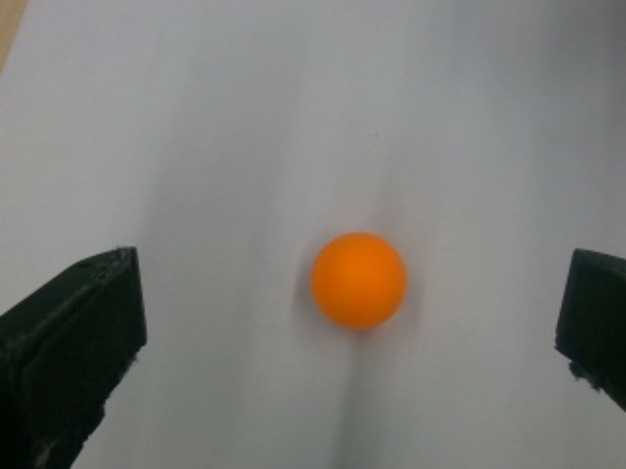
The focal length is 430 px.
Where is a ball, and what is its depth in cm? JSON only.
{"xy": [358, 282], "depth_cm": 16.3}
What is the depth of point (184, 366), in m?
0.20
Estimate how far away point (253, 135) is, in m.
0.23
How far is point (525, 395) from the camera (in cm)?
17.8
